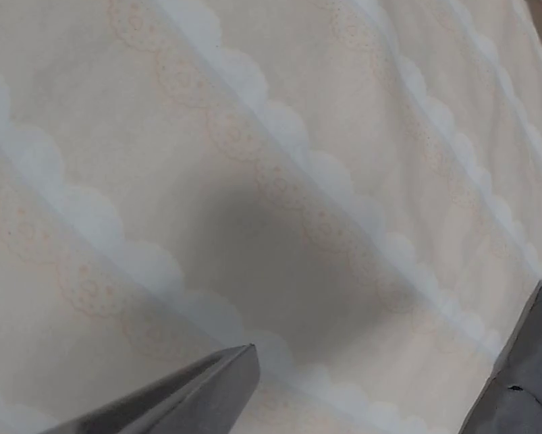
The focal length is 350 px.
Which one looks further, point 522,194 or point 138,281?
point 522,194

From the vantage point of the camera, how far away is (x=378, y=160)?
0.168 meters

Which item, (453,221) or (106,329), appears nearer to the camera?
(106,329)

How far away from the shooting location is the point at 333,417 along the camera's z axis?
16.5cm

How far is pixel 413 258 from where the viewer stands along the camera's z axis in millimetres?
180

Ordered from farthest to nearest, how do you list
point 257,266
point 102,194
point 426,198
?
point 426,198 > point 257,266 > point 102,194

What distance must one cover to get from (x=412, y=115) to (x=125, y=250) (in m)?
0.149

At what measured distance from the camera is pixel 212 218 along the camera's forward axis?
14.4 centimetres

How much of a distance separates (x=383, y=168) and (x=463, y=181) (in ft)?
0.208

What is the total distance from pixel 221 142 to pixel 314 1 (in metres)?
0.081

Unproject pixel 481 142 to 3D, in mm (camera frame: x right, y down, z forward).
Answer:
(132, -48, 193)

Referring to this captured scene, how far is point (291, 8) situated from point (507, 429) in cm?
29.4

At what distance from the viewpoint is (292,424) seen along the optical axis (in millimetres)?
157

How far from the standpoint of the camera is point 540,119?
219mm

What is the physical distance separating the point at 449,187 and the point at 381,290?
75 mm

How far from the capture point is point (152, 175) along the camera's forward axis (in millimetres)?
136

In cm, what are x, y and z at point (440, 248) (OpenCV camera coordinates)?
(9.6, 2.0, 18.7)

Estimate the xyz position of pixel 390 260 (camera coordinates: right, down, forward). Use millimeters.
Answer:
(60, 23, 174)

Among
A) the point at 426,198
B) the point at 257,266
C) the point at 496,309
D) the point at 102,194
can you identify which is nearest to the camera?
the point at 102,194

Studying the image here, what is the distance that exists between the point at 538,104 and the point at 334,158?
0.667 feet

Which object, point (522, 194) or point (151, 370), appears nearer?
point (151, 370)

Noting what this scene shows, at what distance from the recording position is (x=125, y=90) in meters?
0.130

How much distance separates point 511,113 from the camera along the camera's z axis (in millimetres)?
205
